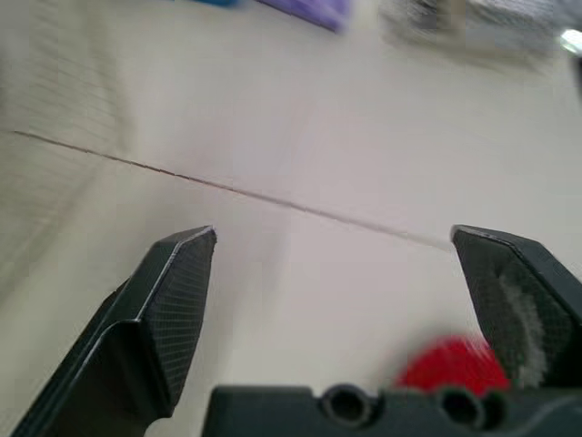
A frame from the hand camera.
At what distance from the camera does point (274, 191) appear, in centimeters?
Estimated at 28.8 cm.
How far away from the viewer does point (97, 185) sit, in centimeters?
Estimated at 25.6 cm.
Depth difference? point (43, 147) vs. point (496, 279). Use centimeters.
Point (43, 147) sits 18.0 cm further back.
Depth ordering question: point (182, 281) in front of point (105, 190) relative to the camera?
Yep
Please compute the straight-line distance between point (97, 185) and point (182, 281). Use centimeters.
~21.8 cm
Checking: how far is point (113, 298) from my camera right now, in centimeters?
Roughly 6.4 cm.
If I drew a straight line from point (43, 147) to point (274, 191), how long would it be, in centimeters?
Around 17.3 cm, point to point.
